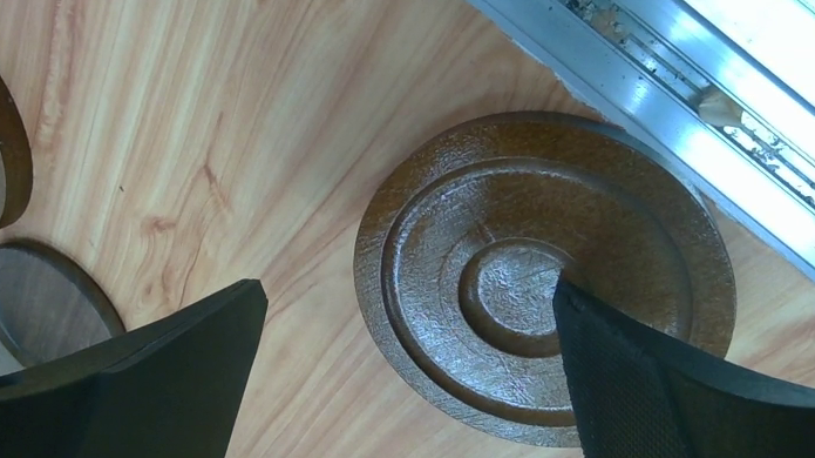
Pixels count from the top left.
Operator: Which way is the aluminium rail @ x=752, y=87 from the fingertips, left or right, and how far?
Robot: right 8.7 centimeters
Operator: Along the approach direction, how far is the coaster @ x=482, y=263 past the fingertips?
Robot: approx. 0.6 centimeters
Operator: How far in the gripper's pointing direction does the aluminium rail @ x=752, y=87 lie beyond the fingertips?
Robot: approx. 2.4 centimeters
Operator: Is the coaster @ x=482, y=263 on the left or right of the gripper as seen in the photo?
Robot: right
